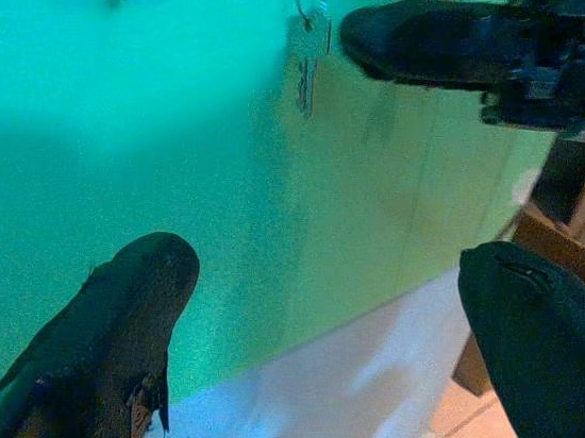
Which one's nearer, the spot at pixel [2, 275] or the spot at pixel [491, 292]?
[a] the spot at pixel [491, 292]
[b] the spot at pixel [2, 275]
a
Can you tell how far the spot at pixel [384, 134] is from the camera?
[a] 101.4 cm
[b] 188.6 cm
[c] 54.5 cm
[d] 29.3 cm
d
For this image, determine the depth of the spot at pixel [525, 382].
[a] 16.2 cm
[b] 7.4 cm
[c] 3.3 cm
b
What's the depth of the spot at pixel [544, 86] in this frame?
[a] 29.7 cm
[b] 51.5 cm
[c] 89.2 cm
[d] 17.1 cm
d
Could you estimate how far the spot at pixel [245, 188] is from the camera?
[a] 43.9 cm
[b] 24.8 cm
[c] 77.7 cm
[d] 14.0 cm
b
What's the range from the camera to the spot at pixel [205, 187]?
[a] 23.2 cm
[b] 49.0 cm
a
